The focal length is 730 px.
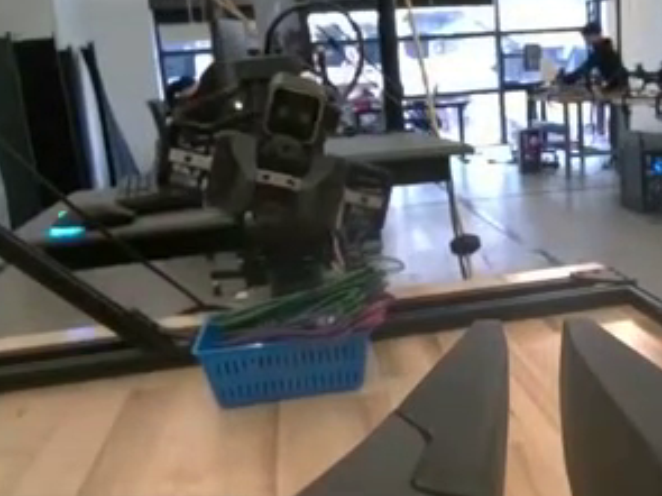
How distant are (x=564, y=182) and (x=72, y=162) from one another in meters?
4.011

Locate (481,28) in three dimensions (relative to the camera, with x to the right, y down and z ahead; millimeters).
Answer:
(1181, -1724, 5535)

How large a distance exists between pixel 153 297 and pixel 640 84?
5.124m

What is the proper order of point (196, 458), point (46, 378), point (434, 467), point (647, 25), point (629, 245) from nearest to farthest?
point (434, 467) → point (196, 458) → point (46, 378) → point (629, 245) → point (647, 25)

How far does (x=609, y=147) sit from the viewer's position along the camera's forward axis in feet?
18.987

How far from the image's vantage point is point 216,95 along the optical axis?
0.637 m

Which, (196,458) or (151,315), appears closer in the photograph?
(196,458)

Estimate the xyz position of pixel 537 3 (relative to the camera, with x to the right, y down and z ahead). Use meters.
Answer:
(1.612, -1.917, 5.444)

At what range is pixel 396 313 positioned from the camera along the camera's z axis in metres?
0.819

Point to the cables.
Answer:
(306, 301)

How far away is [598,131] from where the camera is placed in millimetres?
5817

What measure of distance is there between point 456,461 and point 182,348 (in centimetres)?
73.1

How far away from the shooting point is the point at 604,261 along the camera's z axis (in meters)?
4.049

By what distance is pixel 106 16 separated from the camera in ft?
19.590

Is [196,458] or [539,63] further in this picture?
[539,63]

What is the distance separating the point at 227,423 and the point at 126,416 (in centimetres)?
10.1

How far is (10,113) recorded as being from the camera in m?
6.055

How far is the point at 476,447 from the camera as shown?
6.6 cm
